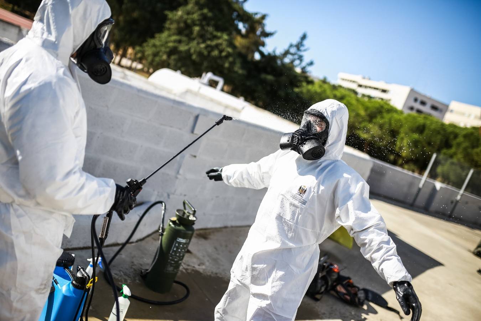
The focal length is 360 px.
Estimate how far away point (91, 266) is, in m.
2.201
